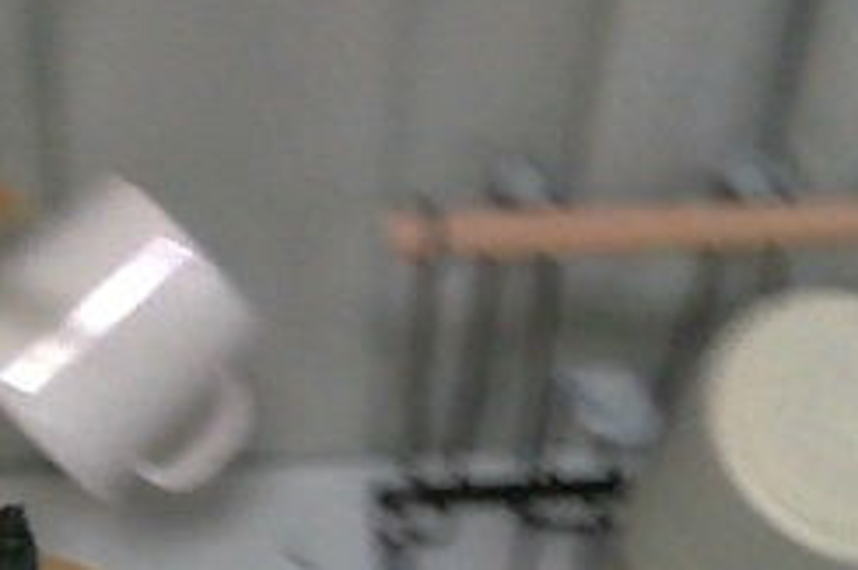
Is the breadth of the cup at column 106, row 333 smaller than 3 cm?
no

Estimate the camera's range to the cup at column 106, row 333. Reply in plain English.
The z-distance from the camera to the cup at column 106, row 333 is 37.1 cm.

